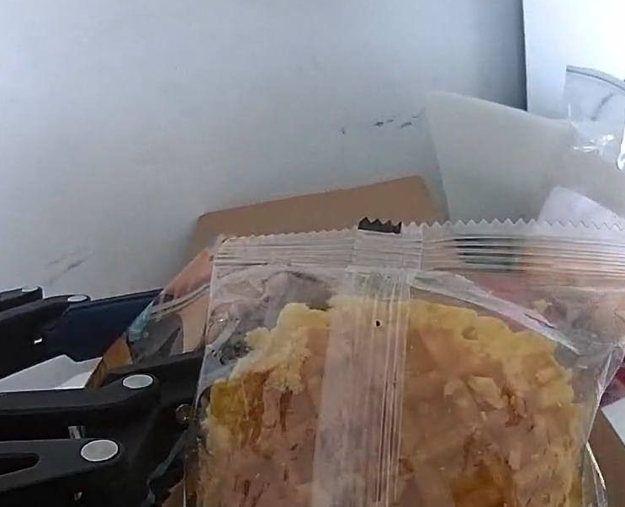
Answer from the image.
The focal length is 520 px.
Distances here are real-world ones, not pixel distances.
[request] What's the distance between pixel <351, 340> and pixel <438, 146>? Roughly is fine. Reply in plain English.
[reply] The vector from pixel <351, 340> to pixel <438, 146> has a length of 46 centimetres.
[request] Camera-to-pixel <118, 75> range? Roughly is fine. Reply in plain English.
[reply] Pixel <118, 75> appears at a camera distance of 42 centimetres.
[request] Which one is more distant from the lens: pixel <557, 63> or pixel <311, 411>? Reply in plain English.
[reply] Out of pixel <557, 63> and pixel <311, 411>, the one further from the camera is pixel <557, 63>.
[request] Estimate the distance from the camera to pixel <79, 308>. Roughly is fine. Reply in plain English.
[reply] The camera sees pixel <79, 308> at a depth of 16 centimetres.
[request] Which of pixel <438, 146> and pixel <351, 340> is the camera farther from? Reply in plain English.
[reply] Of pixel <438, 146> and pixel <351, 340>, the one sitting further away is pixel <438, 146>.
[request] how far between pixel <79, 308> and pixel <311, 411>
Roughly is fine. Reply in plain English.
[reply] The real-world distance between pixel <79, 308> and pixel <311, 411> is approximately 11 centimetres.
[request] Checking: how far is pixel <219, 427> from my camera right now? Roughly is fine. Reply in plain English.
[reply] The depth of pixel <219, 427> is 9 centimetres.
